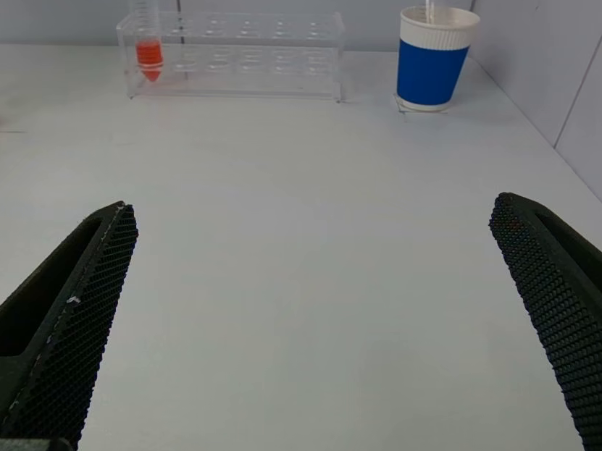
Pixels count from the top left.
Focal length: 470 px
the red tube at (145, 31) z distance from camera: 19.8 inches
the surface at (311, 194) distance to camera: 14.8 inches
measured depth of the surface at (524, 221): 4.4 inches
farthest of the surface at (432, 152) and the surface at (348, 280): The surface at (432, 152)
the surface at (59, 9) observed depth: 24.9 inches
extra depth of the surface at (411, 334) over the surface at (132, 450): 2.5 inches
